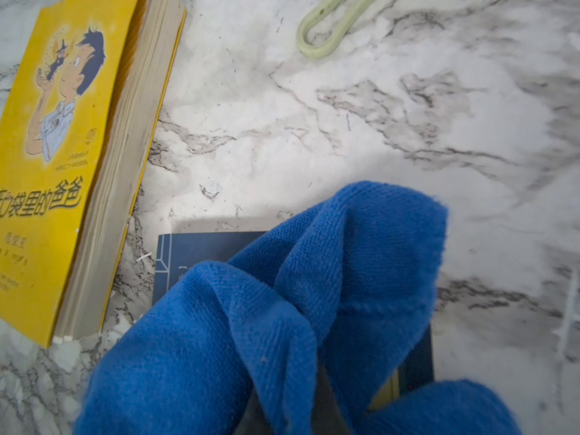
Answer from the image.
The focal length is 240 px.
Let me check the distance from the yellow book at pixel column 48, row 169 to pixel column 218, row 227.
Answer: Roughly 121 mm.
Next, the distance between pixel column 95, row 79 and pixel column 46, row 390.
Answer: I get 182 mm.
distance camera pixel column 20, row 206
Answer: Around 153 mm.
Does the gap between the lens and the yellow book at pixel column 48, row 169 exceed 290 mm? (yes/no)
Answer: No
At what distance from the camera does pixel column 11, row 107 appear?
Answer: Estimated at 185 mm.
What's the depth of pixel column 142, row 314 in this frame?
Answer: I'd say 137 mm.
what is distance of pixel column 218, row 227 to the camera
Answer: Looks like 134 mm.
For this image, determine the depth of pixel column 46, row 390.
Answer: Pixel column 46, row 390 sits about 146 mm away.
